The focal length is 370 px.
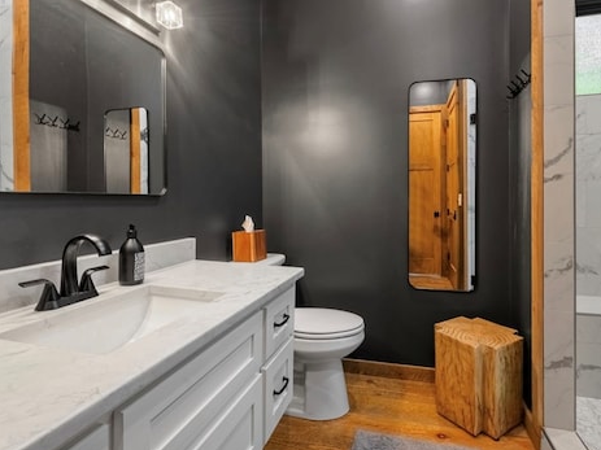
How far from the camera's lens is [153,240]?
1.50 metres

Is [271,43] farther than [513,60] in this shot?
Yes

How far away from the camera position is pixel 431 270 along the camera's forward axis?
204 cm

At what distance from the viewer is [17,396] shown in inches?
21.7

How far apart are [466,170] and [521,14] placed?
0.79 m

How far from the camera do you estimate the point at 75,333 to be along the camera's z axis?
95 cm

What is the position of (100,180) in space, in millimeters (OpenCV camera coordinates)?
(-655, -150, 1264)

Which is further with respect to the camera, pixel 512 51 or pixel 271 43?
pixel 271 43

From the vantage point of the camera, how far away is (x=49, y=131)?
3.60ft

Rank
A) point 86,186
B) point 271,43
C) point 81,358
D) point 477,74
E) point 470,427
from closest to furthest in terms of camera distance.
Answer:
point 81,358, point 86,186, point 470,427, point 477,74, point 271,43

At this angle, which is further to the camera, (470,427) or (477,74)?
(477,74)

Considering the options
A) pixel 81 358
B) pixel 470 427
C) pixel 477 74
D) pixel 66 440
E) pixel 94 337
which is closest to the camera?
pixel 66 440

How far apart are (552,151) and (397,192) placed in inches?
33.4

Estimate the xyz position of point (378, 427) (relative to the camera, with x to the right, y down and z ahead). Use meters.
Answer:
(0.36, 0.90, 1.67)

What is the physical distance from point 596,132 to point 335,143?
1.47 m

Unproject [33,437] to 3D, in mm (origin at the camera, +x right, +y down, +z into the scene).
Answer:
(-297, 237, 452)

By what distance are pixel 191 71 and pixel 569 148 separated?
163 centimetres

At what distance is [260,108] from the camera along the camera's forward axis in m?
2.31

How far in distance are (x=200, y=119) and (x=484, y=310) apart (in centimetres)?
180

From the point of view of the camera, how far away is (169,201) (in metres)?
1.58

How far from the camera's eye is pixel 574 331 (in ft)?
4.47

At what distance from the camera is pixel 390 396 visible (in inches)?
76.1

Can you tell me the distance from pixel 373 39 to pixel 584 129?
1307mm
